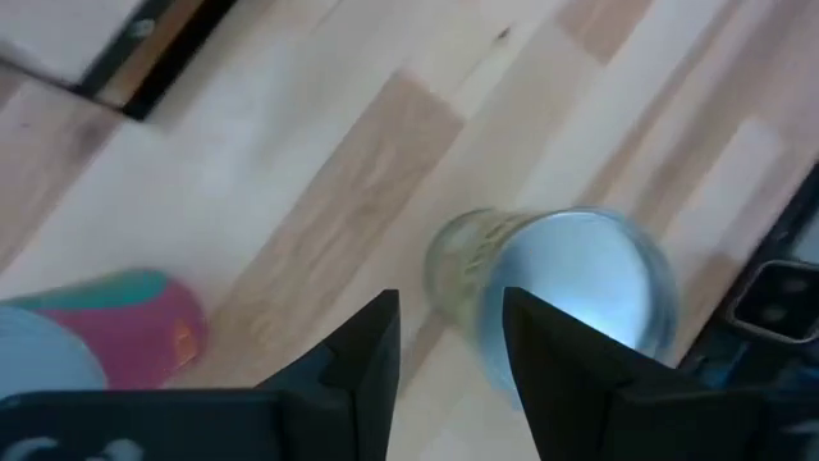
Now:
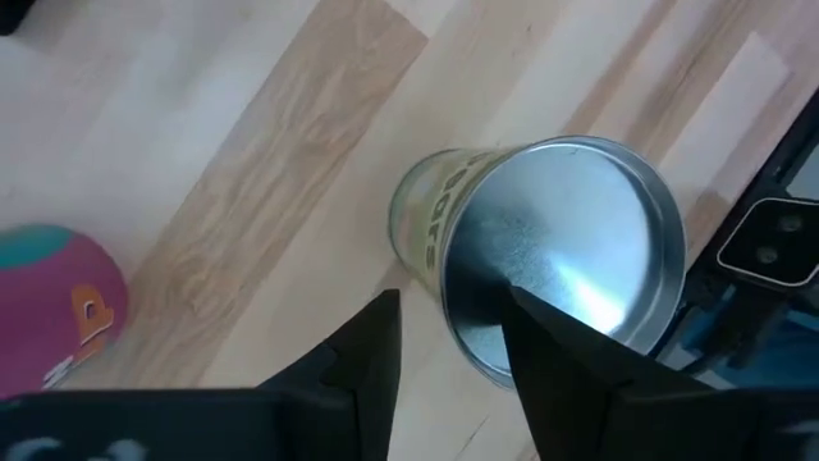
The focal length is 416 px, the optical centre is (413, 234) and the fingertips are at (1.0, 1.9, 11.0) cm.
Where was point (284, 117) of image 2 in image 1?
[344, 184]
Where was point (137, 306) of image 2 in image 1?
[214, 341]
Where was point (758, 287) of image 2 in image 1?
[769, 344]
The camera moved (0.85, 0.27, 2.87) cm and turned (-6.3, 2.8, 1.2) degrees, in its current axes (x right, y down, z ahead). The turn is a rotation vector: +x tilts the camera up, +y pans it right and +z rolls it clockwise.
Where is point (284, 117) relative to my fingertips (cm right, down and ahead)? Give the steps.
Match in image 1: (344, 184)
Lens distortion: small
With the camera's turn undone = (344, 184) rotated by (6.3, -2.8, -1.2) degrees = (320, 138)
Parallax in x = 320 - 284 = 36 px
Pixels from centre = 320 - 413 = -93 px
Depth = (focal length * move right - pixels from centre * move ahead) / parallax = (416 * 0.85 - (-93) * 2.87) / 36 = (353.6 - (-266.91)) / 36 = 620.51 / 36 = 17.2 cm
Right of the camera = (x - centre x) * depth / focal length = (284 - 413) * 17.2 / 416 = -5.3 cm
Down from the camera = (y - centre y) * depth / focal length = (117 - 234) * 17.2 / 416 = -4.8 cm
From the fingertips = (right, down, depth) - fingertips = (-5.3, -4.8, 17.2) - (1.0, 1.9, 11.0) = (-6.3, -6.7, 6.2) cm
Between the fingers? no
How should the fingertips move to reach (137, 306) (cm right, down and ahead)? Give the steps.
Match in image 1: (214, 341)
Lens distortion: small
With the camera's turn undone = (214, 341) rotated by (6.3, -2.8, -1.2) degrees = (195, 300)
Parallax in x = 195 - 137 = 58 px
Pixels from centre = 195 - 413 = -218 px
Depth = (focal length * move right - pixels from centre * move ahead) / parallax = (416 * 0.85 - (-218) * 2.87) / 58 = (353.6 - (-625.66)) / 58 = 979.26 / 58 = 16.9 cm
Right of the camera: about -11.4 cm
Down from the camera: about 3.0 cm
From the fingertips = (right, down, depth) - fingertips = (-11.4, 3.0, 16.9) - (1.0, 1.9, 11.0) = (-12.4, 1.1, 5.9) cm
Between the fingers? no
